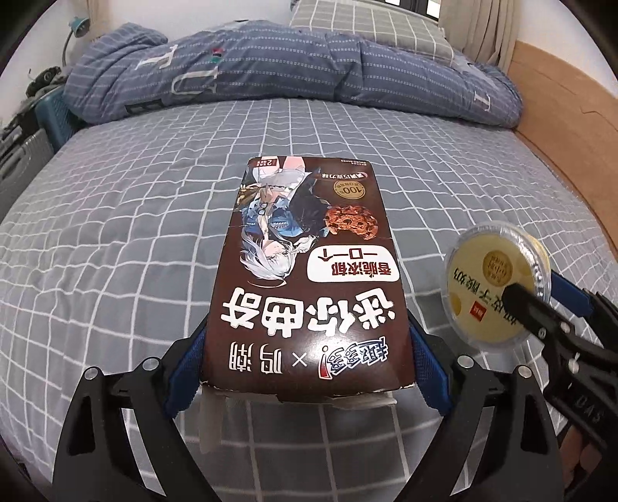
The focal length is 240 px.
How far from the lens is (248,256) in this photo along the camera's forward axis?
113mm

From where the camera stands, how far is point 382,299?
0.100 metres

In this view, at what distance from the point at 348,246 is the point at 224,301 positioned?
0.064 metres

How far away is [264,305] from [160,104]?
31.02 inches

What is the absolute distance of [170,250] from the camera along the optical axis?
0.670 ft

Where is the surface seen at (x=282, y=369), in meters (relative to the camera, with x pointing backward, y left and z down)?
(-0.084, 0.009, 0.045)

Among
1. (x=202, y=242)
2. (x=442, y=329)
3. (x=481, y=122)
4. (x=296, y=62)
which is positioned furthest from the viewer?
(x=481, y=122)

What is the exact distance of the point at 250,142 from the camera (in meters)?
0.371

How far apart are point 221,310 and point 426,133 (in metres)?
0.627

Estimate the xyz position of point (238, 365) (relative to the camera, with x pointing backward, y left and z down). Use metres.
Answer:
(-0.084, 0.027, 0.044)

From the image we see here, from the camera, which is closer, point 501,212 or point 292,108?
point 501,212

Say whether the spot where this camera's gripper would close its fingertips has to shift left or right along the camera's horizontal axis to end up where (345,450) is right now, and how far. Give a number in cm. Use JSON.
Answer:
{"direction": "right", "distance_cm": 2.6}

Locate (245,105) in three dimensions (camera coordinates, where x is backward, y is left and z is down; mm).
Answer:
(-523, 160, -388)

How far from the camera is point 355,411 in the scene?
0.132 metres

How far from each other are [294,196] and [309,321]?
0.241 ft

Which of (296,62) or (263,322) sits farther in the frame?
(296,62)

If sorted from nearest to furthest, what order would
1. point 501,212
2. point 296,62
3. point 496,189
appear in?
point 501,212 < point 496,189 < point 296,62

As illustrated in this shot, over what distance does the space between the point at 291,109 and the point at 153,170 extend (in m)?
0.365

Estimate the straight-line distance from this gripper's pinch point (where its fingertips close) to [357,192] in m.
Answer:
0.078

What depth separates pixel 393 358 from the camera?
0.279ft

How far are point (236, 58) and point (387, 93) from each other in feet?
1.427

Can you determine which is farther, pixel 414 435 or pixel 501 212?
pixel 501 212

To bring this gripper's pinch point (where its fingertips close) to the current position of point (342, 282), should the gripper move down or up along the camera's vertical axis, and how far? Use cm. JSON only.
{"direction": "up", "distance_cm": 2.2}

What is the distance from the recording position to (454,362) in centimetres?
6.6

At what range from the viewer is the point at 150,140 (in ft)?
1.291

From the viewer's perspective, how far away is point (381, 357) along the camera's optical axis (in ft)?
0.281

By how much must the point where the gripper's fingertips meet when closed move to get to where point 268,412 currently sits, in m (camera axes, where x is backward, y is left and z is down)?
(-0.001, 0.025, 0.072)
